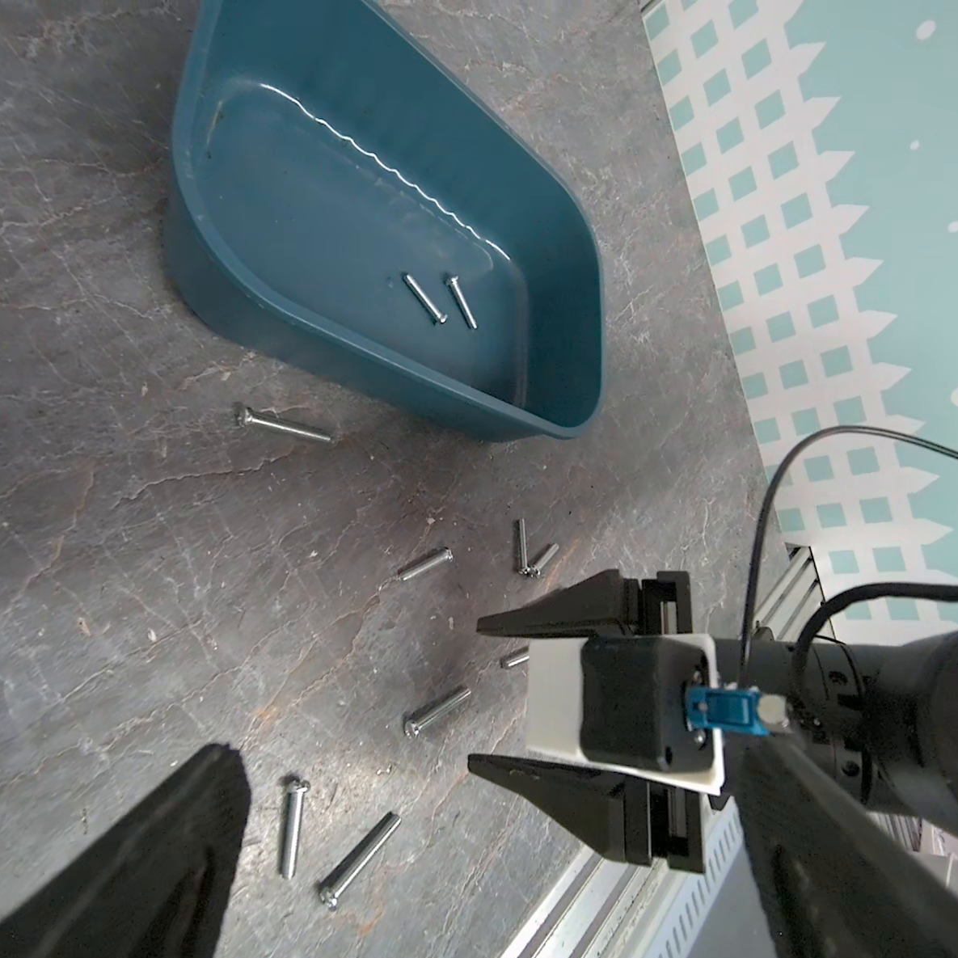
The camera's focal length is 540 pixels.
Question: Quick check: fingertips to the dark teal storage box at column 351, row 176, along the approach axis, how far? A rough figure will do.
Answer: approx. 11 in

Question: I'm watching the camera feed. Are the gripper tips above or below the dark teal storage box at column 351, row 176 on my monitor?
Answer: below

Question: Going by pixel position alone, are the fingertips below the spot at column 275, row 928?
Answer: no

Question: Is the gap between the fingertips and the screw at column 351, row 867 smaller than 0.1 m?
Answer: no

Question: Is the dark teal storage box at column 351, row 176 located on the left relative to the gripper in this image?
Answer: yes

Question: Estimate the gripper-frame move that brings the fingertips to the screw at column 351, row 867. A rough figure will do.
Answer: left 2 in, down 6 in and forward 3 in

